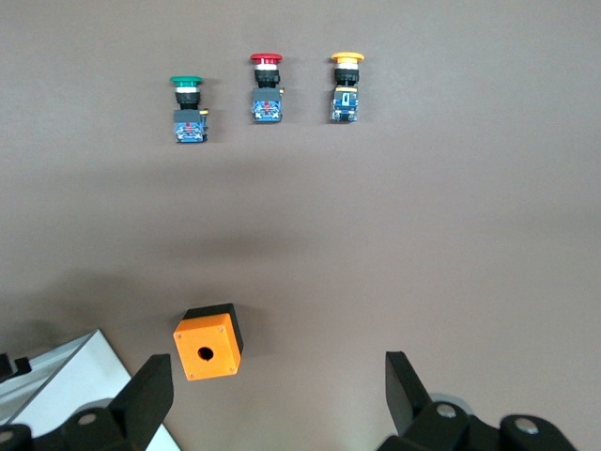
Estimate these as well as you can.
Q: From this vantage point, how far off is the surface at 353,180? (Unit: cm)
A: 48.7 centimetres
Q: how far away is the orange box at pixel 208,341 from the green-capped button at pixel 188,107
(Unit: cm)
A: 30.2 centimetres
Q: Find the distance between the surface at 464,380 and the camera. (Unit: cm)
A: 57.6 centimetres
Q: Tell me the distance between the camera and the orange box at pixel 208,341. (Unit: cm)
A: 48.6 centimetres
Q: Tell me the distance between the camera and the surface at 84,48. (Unit: cm)
A: 44.1 centimetres
Q: What is the distance between the camera and the surface at 289,271? (Unit: cm)
A: 52.4 centimetres
Q: Which one is deeper in the image, the green-capped button at pixel 188,107 or the surface at 491,341?
A: the surface at 491,341
Q: Between the surface at 464,380 and the surface at 491,341, how far is it? (Unit: cm)
A: 7.8 centimetres
